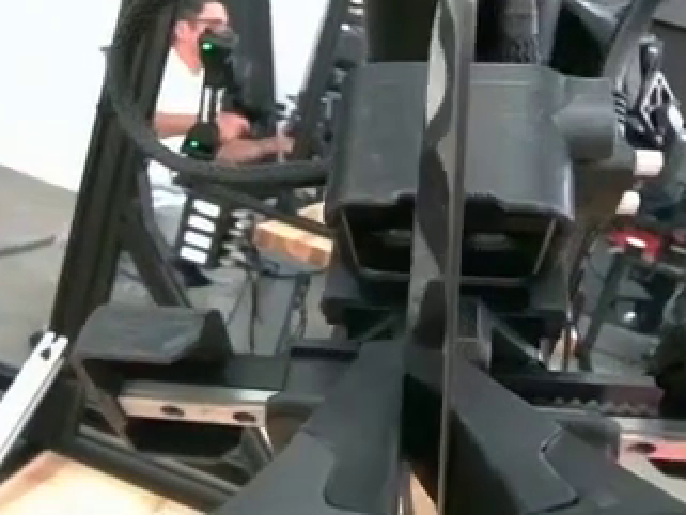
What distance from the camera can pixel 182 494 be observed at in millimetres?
600

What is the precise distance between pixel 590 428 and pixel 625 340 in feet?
13.961

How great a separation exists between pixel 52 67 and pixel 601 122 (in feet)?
16.427

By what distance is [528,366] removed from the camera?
0.557 ft

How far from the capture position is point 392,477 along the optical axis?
0.066m

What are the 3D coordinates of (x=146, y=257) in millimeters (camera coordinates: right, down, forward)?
(-161, 0, 574)

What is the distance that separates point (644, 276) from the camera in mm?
3961

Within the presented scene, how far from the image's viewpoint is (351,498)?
0.061 metres

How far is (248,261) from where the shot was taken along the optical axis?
186.1cm

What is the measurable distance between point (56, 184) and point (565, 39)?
506.7 cm

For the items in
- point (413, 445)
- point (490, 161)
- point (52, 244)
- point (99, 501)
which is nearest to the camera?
point (413, 445)

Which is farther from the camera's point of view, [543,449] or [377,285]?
[377,285]

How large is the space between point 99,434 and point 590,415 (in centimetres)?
56.7

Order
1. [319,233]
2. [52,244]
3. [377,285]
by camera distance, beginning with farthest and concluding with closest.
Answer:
[52,244]
[319,233]
[377,285]

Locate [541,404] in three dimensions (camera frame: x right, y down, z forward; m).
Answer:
(0.047, 0.035, 0.162)

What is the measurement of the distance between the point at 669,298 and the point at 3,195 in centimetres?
414.4

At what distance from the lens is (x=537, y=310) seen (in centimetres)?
16.6

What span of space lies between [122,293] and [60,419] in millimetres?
124

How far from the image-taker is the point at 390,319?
169 millimetres

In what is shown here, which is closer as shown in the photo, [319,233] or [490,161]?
[490,161]

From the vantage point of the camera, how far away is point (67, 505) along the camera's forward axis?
557 millimetres

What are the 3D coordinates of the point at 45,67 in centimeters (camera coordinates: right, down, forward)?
(-195.1, -125.1, 459.5)

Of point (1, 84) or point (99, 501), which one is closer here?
point (99, 501)
